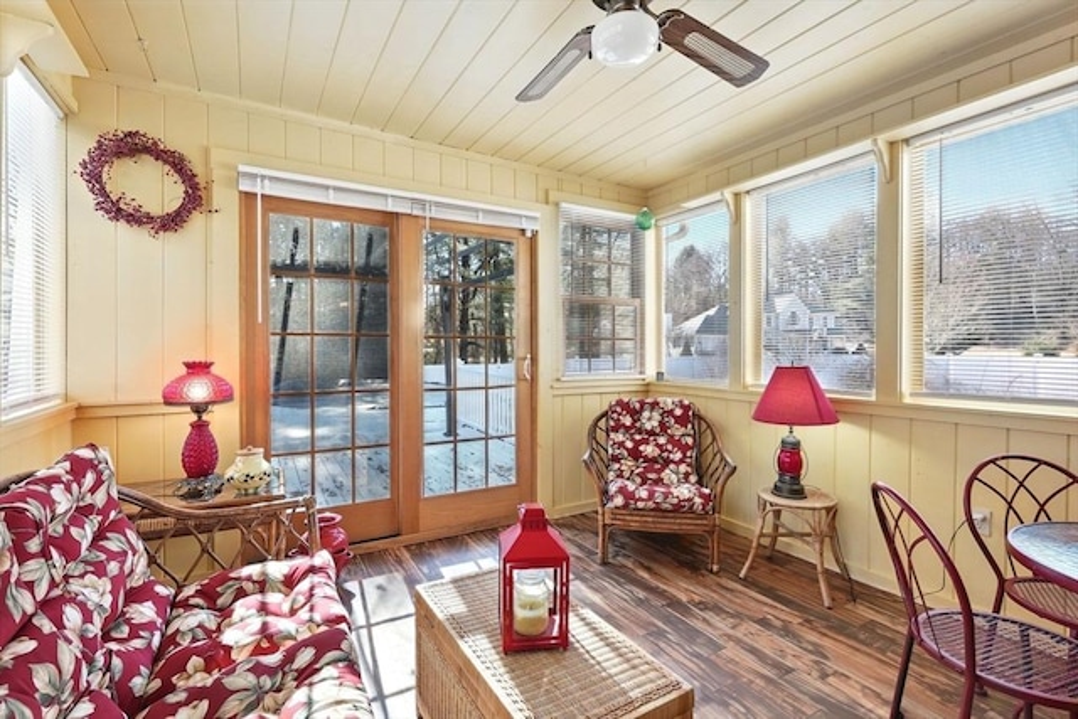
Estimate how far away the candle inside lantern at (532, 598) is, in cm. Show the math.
Edges: (533, 568), (532, 636)
Physical size ≈ 19.0 cm
Apparent size = sqrt((533 - 532)^2 + (636 - 568)^2) = 68 px
Focal length ≈ 510 px
Depth = focal length * physical size / apparent size = 510 * 19.0 / 68 = 142.5 cm
